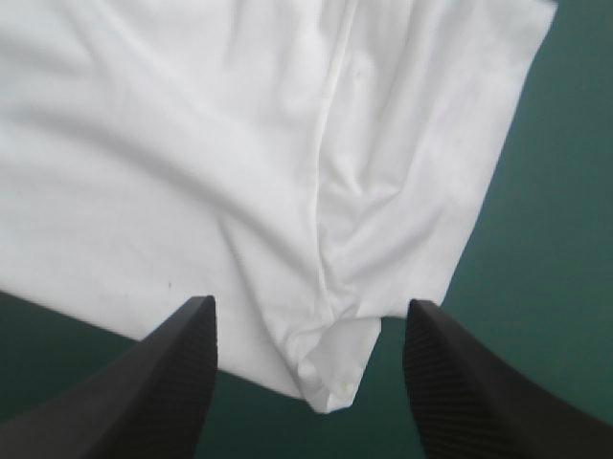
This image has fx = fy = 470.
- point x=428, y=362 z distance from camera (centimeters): 10
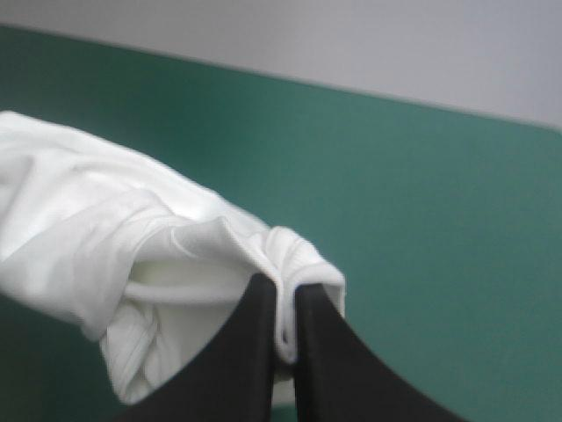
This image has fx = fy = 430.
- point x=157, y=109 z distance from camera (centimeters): 62
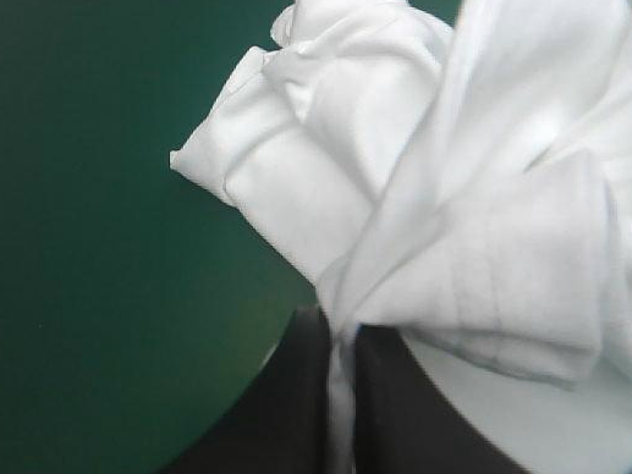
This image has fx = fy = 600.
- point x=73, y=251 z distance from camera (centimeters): 43
